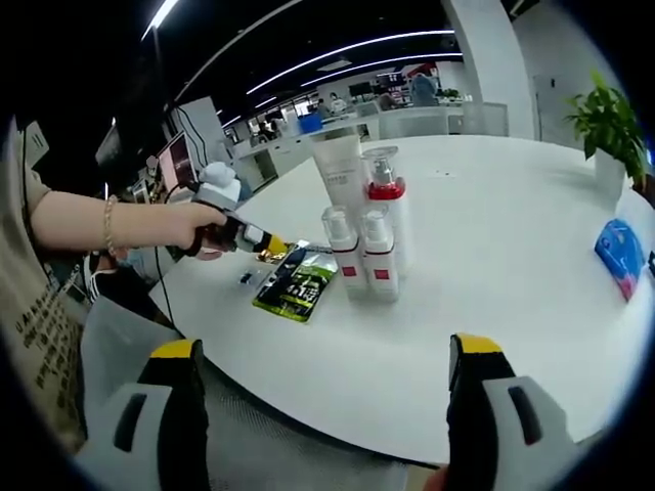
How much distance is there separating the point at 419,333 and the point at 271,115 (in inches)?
230.29

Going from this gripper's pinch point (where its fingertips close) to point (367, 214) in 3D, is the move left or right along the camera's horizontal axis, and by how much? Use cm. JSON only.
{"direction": "right", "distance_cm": 2.8}

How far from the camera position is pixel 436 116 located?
0.868 meters

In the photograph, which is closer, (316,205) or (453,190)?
(453,190)

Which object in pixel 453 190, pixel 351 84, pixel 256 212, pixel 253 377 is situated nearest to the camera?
pixel 253 377

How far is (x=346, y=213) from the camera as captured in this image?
22.2 cm

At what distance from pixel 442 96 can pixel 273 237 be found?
5.241 metres

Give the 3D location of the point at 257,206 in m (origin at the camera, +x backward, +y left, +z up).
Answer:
(-0.719, 0.239, 0.135)

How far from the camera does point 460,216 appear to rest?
334 mm

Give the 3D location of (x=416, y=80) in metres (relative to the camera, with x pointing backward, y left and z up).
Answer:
(-2.726, -1.594, 2.912)

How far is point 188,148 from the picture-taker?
22.53 inches

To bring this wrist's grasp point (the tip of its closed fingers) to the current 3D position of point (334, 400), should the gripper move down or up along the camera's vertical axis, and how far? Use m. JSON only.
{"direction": "down", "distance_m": 0.097}

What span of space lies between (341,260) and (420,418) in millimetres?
185

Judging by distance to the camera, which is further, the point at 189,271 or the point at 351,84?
the point at 351,84

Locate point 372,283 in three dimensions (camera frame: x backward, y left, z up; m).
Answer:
(-0.238, -0.052, -0.044)

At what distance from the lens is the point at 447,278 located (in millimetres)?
244

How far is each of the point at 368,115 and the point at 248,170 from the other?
2284 mm

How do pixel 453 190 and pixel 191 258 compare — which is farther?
pixel 191 258

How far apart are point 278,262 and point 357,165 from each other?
0.805ft

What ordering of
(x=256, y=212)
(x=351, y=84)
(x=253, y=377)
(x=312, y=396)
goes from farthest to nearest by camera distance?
(x=351, y=84), (x=256, y=212), (x=253, y=377), (x=312, y=396)

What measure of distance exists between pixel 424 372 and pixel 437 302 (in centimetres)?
8.9

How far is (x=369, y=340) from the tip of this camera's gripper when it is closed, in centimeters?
10.9

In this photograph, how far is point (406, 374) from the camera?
0.559 ft

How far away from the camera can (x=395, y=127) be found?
1.050 m

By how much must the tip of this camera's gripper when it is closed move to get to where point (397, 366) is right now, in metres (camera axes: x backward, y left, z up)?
(-0.053, -0.060, -0.066)

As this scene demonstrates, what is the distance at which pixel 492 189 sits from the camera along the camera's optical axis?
0.364m

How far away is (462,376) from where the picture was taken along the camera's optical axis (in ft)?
0.199
